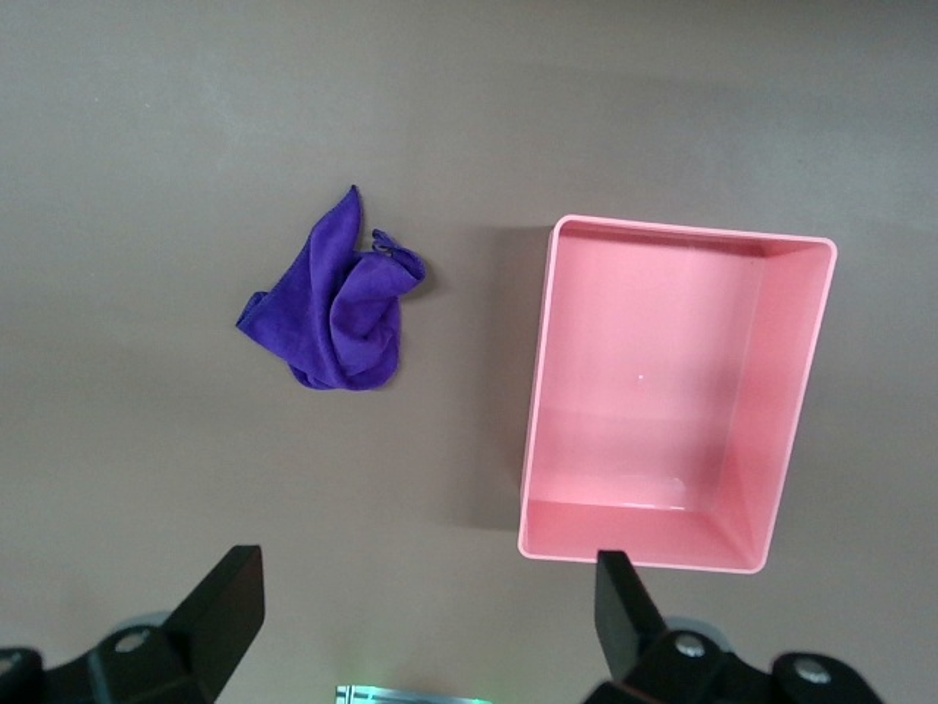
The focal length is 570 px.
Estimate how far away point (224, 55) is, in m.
0.54
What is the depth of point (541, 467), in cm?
63.4
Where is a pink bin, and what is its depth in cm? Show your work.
Position in the image: (676, 348)
Opposite edges: (535, 382), (798, 411)
Span in pixels = √((798 − 535)² + (411 − 382)²) = 265 px
True span ≈ 25.2 cm
Depth = focal length × true span ÷ span in pixels = 570 × 25.2 ÷ 265 = 54.2 cm
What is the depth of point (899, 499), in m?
0.64
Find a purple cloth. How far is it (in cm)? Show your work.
Position in the image: (327, 319)
Opposite edges: (291, 370), (401, 247)
Span in pixels = √((401 − 291)² + (370 − 247)²) = 165 px
True span ≈ 17.0 cm
Depth = focal length × true span ÷ span in pixels = 570 × 17.0 ÷ 165 = 58.7 cm
